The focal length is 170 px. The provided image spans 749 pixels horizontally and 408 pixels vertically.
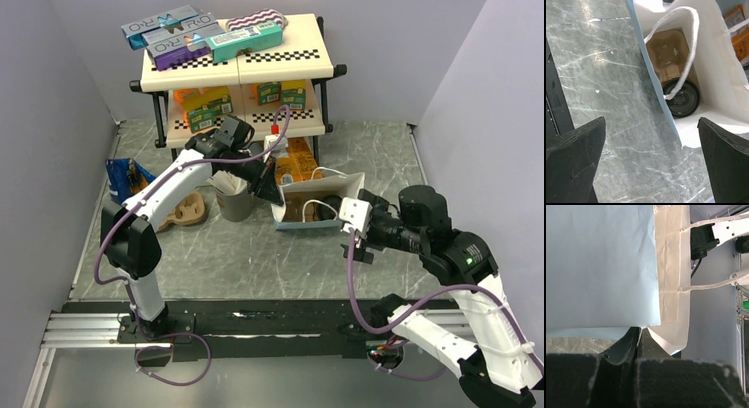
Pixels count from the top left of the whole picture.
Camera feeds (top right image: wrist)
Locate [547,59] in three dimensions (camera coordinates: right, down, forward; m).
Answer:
(-0.224, -0.093, 0.384)

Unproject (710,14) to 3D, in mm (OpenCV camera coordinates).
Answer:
(88, -123, 228)

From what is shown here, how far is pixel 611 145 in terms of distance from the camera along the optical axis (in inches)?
16.81

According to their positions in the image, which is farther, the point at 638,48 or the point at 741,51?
the point at 741,51

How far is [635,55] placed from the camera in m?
0.456

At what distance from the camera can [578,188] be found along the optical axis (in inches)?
4.01

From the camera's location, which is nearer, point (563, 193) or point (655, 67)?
point (563, 193)

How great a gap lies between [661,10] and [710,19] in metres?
0.070

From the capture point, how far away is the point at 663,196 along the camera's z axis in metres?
0.477

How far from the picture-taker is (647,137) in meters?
0.464

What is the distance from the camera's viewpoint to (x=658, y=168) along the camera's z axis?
0.473 metres

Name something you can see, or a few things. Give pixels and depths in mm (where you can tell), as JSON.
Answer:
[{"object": "white paper bag", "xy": [722, 88]}, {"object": "brown pulp carrier", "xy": [665, 55], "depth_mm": 464}, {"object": "takeout coffee", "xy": [682, 97], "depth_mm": 341}]

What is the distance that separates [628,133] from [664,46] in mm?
260

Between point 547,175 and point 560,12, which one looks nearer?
point 547,175

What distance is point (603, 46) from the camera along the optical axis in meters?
0.426

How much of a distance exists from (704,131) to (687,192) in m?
0.463

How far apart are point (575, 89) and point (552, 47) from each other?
0.105m

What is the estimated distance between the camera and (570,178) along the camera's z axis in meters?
0.094
